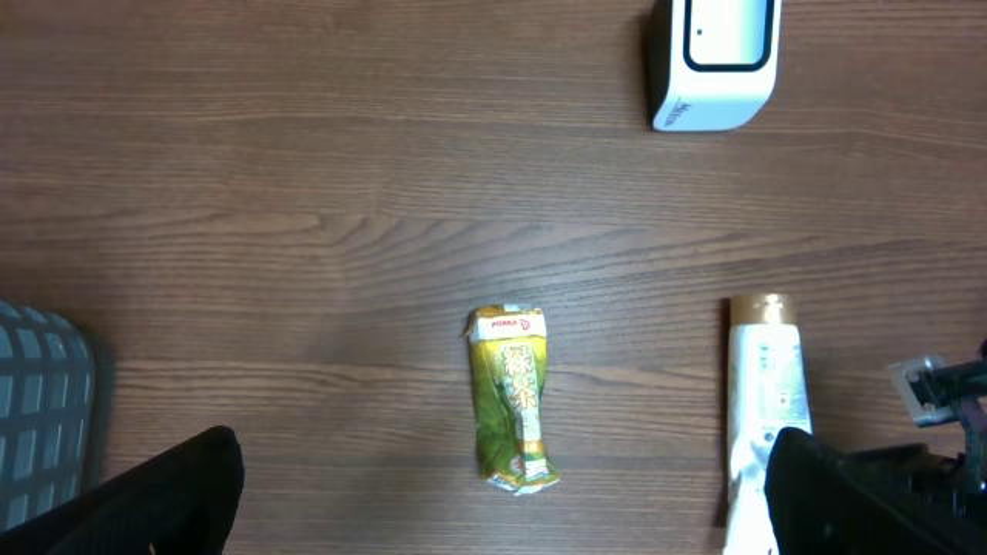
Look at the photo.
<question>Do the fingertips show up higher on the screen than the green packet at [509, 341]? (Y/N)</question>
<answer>N</answer>
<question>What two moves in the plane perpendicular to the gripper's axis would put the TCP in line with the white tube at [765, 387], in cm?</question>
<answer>right by 20.7, then down by 17.1</answer>
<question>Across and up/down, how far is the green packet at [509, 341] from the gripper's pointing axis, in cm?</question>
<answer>right by 1.0, then down by 13.2</answer>
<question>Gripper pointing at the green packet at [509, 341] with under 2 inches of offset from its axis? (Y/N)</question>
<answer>N</answer>
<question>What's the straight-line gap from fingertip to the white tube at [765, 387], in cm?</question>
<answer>35.8</answer>
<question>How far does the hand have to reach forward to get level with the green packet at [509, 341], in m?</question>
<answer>0.241</answer>
